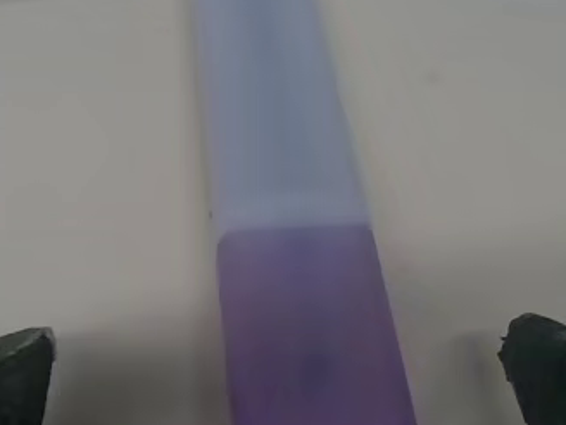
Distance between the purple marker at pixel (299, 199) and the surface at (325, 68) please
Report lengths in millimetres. 39
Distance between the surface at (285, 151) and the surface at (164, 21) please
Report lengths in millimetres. 63
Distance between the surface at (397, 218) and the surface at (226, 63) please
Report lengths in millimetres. 47
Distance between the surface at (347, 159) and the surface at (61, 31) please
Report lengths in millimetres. 83
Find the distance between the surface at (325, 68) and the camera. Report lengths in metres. 0.148
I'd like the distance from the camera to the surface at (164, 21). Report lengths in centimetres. 17.1
